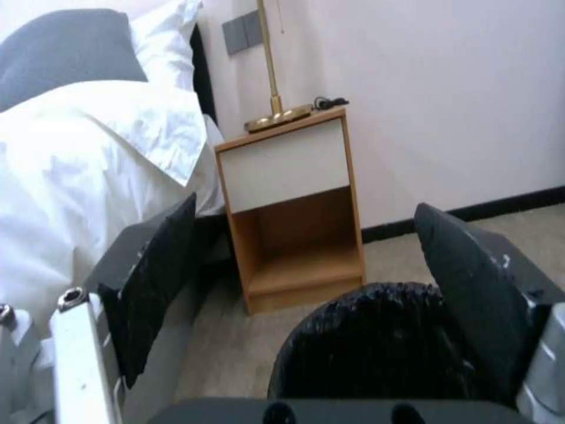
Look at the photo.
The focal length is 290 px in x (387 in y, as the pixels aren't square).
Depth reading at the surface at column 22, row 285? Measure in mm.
313 mm

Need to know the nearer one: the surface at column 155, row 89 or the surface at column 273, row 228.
the surface at column 155, row 89

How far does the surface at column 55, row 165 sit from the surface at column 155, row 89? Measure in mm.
248 mm

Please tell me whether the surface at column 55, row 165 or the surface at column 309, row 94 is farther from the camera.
the surface at column 309, row 94

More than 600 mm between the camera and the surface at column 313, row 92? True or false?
true

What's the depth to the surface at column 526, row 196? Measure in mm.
1062 mm

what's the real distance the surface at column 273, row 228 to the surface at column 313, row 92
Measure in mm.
442 mm

